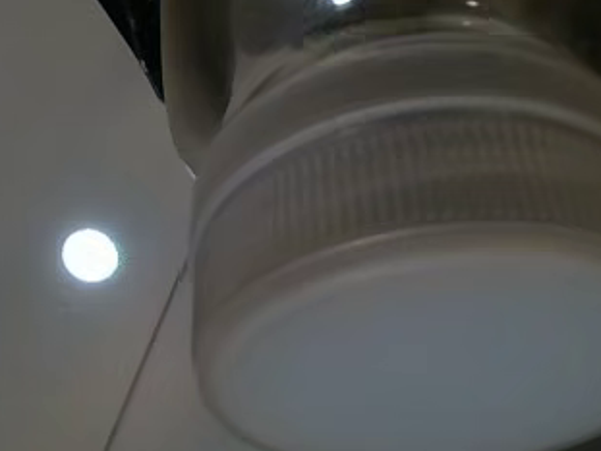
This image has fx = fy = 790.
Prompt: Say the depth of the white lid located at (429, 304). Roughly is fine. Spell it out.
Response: Six centimetres

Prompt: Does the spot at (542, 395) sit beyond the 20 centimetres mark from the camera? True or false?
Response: False

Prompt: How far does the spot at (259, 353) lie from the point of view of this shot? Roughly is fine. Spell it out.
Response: Six centimetres

